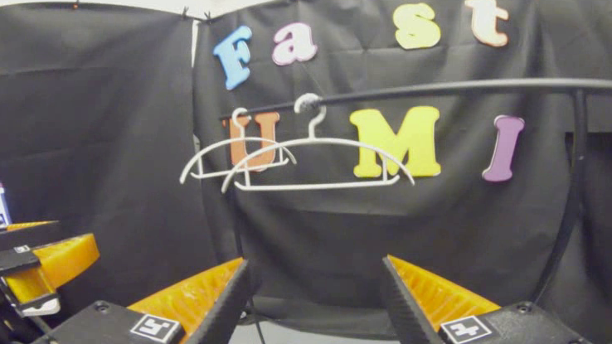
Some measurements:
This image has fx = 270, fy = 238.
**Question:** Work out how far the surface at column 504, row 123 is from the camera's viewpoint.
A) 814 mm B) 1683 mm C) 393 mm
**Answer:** A) 814 mm

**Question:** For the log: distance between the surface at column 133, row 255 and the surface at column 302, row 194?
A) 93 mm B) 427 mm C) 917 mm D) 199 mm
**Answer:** C) 917 mm

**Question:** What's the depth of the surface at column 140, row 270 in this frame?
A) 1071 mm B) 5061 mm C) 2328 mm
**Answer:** A) 1071 mm

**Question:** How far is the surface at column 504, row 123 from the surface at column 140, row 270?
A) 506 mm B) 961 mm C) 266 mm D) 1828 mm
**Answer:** D) 1828 mm

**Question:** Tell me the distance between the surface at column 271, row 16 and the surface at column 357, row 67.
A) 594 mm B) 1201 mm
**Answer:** A) 594 mm

